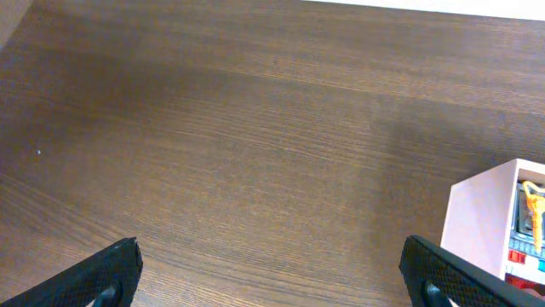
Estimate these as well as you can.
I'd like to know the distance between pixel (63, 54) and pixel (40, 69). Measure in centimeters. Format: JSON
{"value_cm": 4.3}
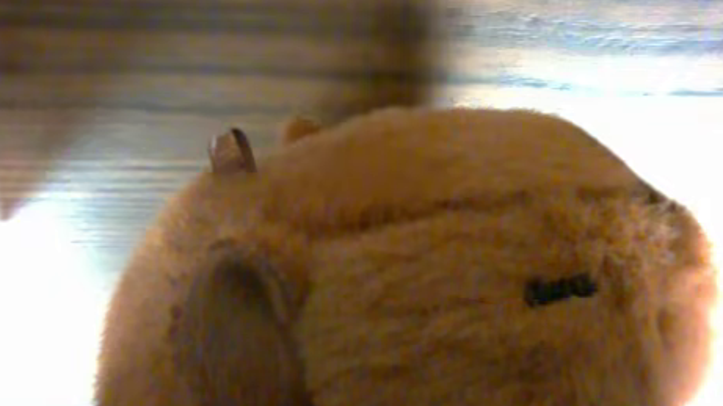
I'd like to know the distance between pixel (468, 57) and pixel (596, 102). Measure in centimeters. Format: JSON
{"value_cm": 3.2}
